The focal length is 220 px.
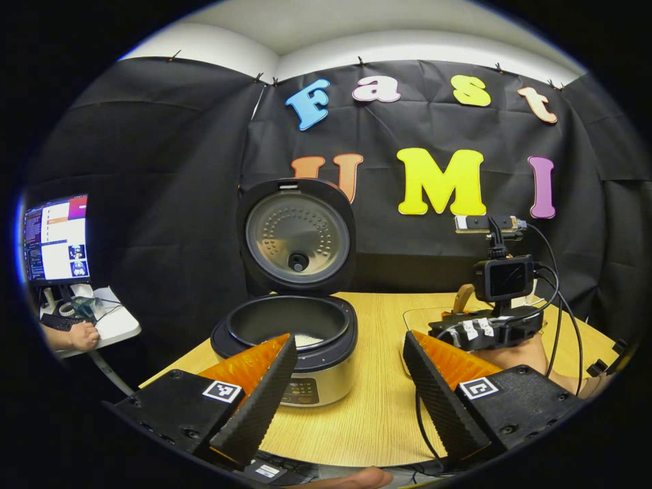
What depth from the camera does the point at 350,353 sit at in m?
0.23

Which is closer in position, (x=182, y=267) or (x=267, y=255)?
(x=267, y=255)

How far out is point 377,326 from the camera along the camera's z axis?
0.52 meters

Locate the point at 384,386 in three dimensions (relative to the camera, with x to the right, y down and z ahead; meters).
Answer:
(0.090, 0.275, 0.282)

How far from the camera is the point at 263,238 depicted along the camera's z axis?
368mm

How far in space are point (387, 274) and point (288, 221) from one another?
0.55 metres

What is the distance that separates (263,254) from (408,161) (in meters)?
0.63

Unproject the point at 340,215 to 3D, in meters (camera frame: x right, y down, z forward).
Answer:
(0.022, -0.051, 0.333)

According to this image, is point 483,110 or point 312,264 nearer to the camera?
point 312,264

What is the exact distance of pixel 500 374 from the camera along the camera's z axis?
0.170ft

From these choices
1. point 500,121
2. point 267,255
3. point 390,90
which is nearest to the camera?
point 267,255

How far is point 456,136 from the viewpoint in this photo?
60.6 centimetres

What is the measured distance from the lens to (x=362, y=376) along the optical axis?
1.041 feet

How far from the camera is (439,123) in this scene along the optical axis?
0.62 m

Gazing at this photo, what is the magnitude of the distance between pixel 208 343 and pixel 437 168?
3.042ft

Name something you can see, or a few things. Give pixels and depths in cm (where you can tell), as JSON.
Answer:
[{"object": "monitor", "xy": [57, 239]}, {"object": "rice cooker", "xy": [318, 360], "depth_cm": 20.4}, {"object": "wooden table", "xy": [374, 407], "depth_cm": 22.9}]

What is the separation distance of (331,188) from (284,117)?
0.86 metres

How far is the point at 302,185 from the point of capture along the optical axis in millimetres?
312
